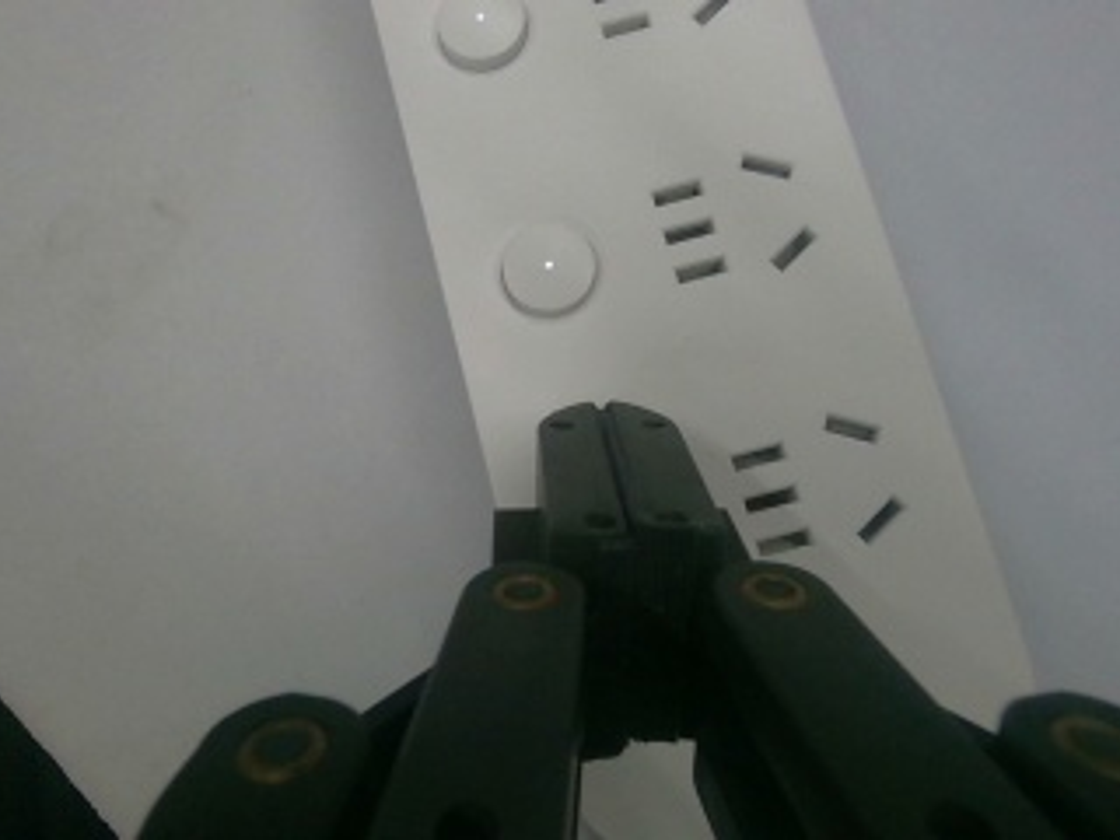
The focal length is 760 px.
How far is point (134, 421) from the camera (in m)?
0.148
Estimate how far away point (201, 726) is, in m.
0.140
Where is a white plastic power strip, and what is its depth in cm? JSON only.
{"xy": [670, 278], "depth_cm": 11.4}
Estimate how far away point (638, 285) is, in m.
0.114
